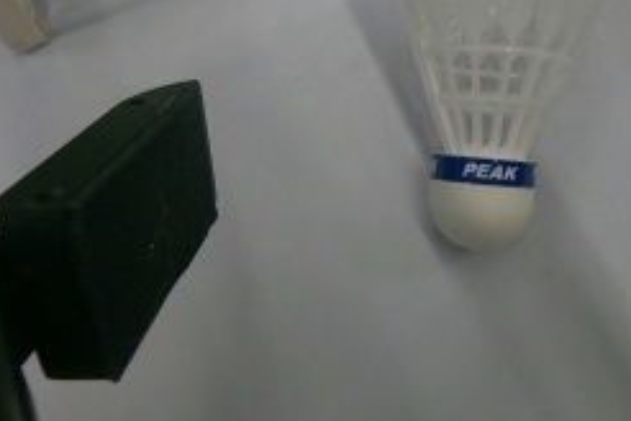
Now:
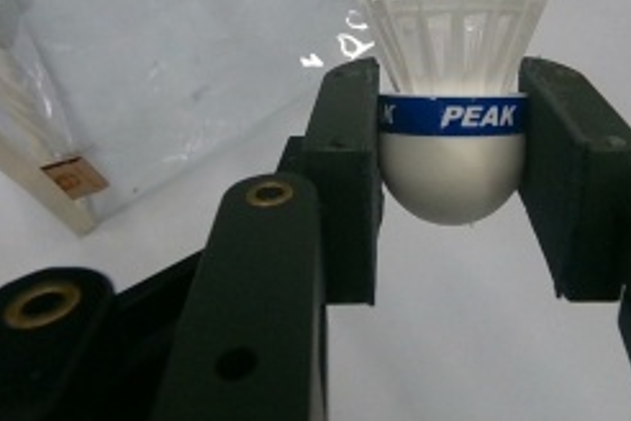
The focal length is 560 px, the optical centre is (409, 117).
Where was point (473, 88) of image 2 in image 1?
moved
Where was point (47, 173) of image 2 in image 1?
out of view
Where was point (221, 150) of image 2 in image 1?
out of view
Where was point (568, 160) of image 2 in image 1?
on the gripper
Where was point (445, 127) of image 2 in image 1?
moved
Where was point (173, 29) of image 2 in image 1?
out of view
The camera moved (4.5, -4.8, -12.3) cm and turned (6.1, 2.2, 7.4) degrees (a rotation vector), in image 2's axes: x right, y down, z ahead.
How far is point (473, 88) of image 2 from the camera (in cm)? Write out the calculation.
Match in image 1: it moved, so can't triangulate
Depth by eye ~ 9.7 cm
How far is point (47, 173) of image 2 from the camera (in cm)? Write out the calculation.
Match in image 1: out of view, so can't triangulate
Depth by eye ~ 24.8 cm
